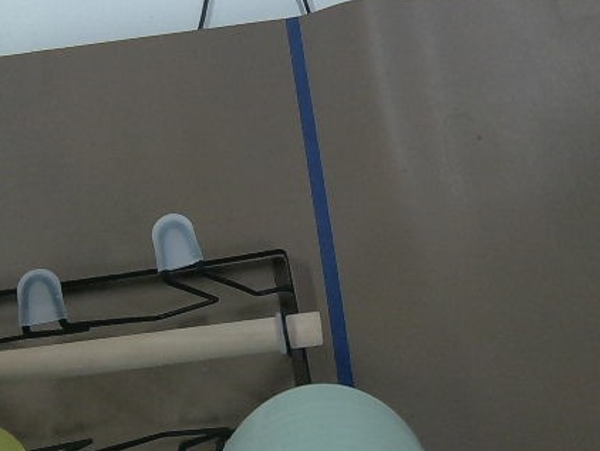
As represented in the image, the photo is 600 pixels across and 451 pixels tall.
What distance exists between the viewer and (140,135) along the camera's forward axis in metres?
0.484

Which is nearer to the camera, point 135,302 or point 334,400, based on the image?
point 334,400

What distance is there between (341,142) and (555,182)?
0.153 metres

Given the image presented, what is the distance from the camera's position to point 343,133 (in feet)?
1.577

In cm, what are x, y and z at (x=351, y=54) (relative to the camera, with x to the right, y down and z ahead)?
(3.9, -12.8, 49.4)

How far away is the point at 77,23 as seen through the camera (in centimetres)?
61.3

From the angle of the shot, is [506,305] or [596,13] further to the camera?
[596,13]

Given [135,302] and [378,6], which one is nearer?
[135,302]

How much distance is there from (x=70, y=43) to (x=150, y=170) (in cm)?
21.0

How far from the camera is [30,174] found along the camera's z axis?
480 mm

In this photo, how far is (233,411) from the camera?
17.11 inches

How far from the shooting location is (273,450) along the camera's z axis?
0.161 meters

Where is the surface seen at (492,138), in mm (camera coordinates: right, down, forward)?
(139, -63, 477)

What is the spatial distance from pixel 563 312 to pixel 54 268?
1.155ft

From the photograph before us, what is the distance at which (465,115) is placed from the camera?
0.481 meters

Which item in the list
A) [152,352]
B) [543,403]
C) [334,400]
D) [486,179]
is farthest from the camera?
[486,179]

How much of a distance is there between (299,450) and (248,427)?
0.027 meters

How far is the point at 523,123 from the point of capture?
47.9cm

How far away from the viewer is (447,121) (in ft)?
1.577

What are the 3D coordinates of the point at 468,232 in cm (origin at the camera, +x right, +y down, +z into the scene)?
(11.7, 0.5, 46.2)

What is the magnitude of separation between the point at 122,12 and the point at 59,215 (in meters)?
0.240

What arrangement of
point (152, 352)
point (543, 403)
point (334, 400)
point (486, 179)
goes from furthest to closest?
1. point (486, 179)
2. point (543, 403)
3. point (152, 352)
4. point (334, 400)

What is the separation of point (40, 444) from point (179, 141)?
22.7 centimetres
